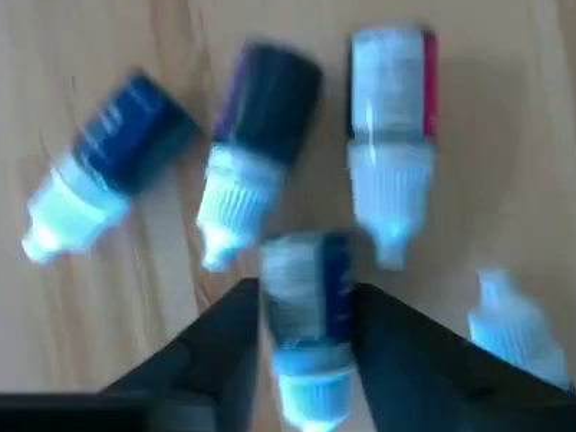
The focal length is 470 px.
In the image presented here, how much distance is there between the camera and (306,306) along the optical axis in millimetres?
88

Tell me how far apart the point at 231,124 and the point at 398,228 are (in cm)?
4.0

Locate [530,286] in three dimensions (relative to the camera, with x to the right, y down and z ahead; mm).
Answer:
(55, 16, 107)

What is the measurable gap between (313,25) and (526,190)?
0.062 m

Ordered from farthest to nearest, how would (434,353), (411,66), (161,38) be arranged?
(161,38)
(411,66)
(434,353)

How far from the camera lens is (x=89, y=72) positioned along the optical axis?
11.4 cm

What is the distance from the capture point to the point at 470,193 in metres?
0.108

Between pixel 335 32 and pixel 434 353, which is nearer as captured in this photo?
pixel 434 353

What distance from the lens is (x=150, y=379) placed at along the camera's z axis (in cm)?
6.0

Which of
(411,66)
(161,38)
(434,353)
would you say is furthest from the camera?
(161,38)

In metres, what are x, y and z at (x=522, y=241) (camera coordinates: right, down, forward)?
(0.053, 0.006, 0.108)

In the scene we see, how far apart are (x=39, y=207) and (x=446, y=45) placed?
9.9cm

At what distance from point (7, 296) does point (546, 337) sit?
0.128 metres

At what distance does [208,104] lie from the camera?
4.41 inches

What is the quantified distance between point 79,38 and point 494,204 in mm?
108

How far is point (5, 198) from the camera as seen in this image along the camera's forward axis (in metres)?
0.114

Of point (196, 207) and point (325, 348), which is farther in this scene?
point (196, 207)

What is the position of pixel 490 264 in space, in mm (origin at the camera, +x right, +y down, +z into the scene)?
(46, 11, 108)

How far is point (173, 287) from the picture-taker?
0.366 ft

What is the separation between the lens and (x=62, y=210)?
97mm

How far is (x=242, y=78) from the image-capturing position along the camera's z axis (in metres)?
0.096

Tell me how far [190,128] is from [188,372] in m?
0.058
